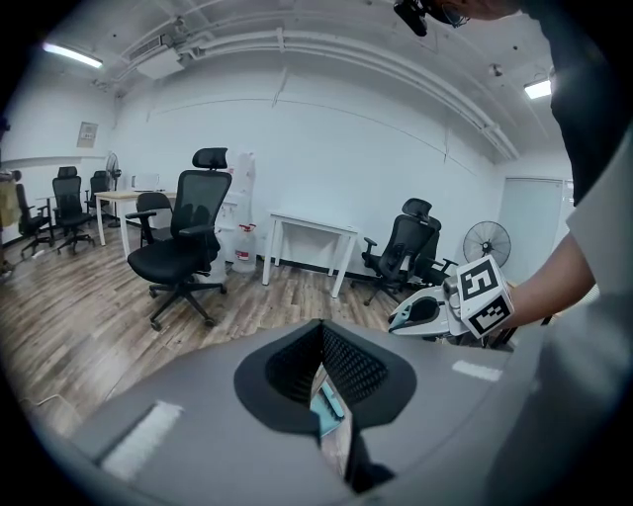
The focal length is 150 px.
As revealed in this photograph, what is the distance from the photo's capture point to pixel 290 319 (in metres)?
1.121

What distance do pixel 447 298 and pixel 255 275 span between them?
1.675 m

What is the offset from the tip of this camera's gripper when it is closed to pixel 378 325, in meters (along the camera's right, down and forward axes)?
(0.551, 0.641, 1.121)

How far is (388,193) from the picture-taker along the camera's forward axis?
5.535 ft

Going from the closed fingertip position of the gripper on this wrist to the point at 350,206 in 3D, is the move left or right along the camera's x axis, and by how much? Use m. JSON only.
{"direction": "right", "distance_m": 0.392}

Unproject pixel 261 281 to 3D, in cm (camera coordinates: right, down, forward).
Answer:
(-59.0, 32.9, 151.0)

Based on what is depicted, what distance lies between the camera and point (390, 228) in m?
1.823

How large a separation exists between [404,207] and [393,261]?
0.537m

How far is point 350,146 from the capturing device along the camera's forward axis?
4.977ft

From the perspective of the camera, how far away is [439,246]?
190.0 centimetres

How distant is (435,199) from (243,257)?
8.441 feet

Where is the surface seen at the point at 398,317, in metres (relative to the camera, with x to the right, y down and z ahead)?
(0.139, 0.117, 0.227)

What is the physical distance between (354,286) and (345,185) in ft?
4.067

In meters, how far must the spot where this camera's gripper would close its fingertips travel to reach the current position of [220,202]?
1.140

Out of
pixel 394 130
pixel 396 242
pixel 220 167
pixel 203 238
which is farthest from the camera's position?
pixel 394 130

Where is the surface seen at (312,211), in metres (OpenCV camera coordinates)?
(-0.064, -0.460, 1.759)

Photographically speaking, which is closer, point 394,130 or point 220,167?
point 220,167

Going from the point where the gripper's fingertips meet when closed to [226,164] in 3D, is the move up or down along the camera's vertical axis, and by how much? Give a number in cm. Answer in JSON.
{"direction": "up", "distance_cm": 68.8}

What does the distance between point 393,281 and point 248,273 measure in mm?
1543

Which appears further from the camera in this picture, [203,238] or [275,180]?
[275,180]

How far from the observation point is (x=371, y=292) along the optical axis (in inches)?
70.31

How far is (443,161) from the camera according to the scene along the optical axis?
1.532 meters

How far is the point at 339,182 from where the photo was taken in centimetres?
165.1

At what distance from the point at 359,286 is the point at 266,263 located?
119.0 centimetres

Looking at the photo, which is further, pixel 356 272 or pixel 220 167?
pixel 356 272

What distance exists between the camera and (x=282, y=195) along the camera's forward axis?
1691 millimetres

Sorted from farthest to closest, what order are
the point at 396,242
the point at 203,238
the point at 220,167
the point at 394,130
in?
the point at 394,130 → the point at 396,242 → the point at 220,167 → the point at 203,238
